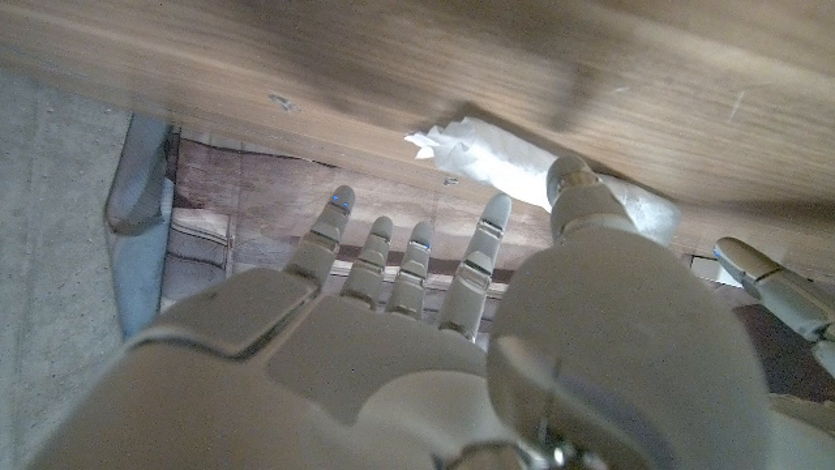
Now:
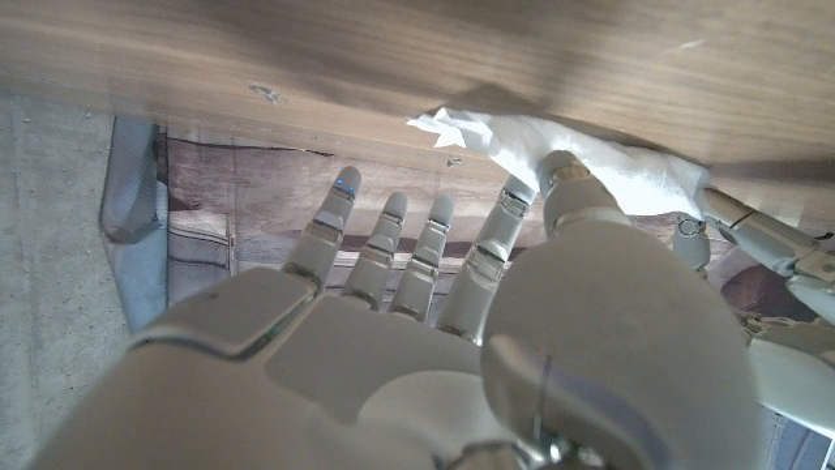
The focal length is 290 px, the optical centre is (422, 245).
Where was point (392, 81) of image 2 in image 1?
[392, 100]
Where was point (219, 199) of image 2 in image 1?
[224, 200]
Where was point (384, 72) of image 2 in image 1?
[386, 92]
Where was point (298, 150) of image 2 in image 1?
[304, 160]
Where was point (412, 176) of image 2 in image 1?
[412, 193]
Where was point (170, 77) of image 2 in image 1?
[197, 82]
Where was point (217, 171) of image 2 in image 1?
[224, 173]
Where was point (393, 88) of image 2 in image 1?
[393, 106]
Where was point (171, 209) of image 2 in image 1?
[175, 206]
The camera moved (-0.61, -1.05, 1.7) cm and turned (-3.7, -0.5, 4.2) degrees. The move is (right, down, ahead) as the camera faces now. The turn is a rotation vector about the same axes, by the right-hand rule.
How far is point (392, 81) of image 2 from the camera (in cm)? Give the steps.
Match in image 1: (392, 100)
Lens distortion: small, but non-square pixels can throw off triangulation
Depth ≈ 13.0 cm
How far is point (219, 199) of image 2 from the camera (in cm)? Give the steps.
Match in image 1: (224, 200)
Lens distortion: small
With the camera's turn undone = (224, 200) rotated by (3.7, 0.5, -4.2) degrees = (222, 196)
Shift in x = 222 − 219 = 3 px, too small to triangulate
Depth ≈ 67.8 cm
